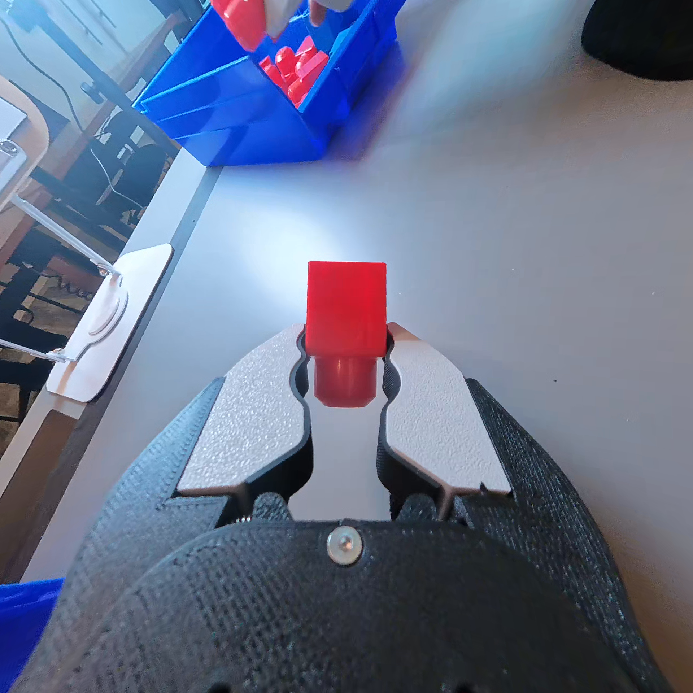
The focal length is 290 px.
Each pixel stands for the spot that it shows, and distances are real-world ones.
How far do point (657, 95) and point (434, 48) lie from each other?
22.5 centimetres

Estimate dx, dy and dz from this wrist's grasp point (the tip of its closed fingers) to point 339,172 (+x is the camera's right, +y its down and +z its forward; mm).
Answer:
(-7, -166, 149)

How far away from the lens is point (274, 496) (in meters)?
0.060

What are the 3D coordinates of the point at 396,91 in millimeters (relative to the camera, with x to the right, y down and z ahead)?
(52, -265, 303)

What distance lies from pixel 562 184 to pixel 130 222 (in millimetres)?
2357

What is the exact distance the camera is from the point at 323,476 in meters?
0.176

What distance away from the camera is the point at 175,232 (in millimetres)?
419

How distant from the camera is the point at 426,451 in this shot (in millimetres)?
71

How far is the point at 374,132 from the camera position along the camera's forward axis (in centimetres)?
29.3

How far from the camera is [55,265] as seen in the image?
146.1cm

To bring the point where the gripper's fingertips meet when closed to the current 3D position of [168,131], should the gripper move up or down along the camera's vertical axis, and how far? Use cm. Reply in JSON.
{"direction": "up", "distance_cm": 29.3}

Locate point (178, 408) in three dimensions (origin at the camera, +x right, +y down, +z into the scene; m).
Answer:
(-0.151, 0.055, 0.262)

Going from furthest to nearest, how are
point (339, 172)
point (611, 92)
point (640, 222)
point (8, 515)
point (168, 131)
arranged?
1. point (168, 131)
2. point (8, 515)
3. point (339, 172)
4. point (611, 92)
5. point (640, 222)

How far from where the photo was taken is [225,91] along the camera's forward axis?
27.9cm

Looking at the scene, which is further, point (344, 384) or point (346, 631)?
point (344, 384)

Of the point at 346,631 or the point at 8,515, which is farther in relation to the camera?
the point at 8,515

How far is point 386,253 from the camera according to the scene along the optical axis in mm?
223

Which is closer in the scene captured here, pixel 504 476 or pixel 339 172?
pixel 504 476

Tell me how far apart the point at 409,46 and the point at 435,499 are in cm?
45.6

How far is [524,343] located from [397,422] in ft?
0.372

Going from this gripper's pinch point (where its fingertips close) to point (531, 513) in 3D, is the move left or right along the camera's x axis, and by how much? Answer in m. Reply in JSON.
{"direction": "right", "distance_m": 0.037}

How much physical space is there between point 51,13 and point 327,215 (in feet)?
18.263

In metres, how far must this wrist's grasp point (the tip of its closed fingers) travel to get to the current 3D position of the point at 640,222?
0.163

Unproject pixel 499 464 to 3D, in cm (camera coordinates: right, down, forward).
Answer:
(3.6, 2.7, 6.8)

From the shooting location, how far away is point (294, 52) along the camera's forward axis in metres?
0.423

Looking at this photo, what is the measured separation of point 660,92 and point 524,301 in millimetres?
154

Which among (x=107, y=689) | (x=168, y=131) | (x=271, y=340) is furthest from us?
(x=168, y=131)
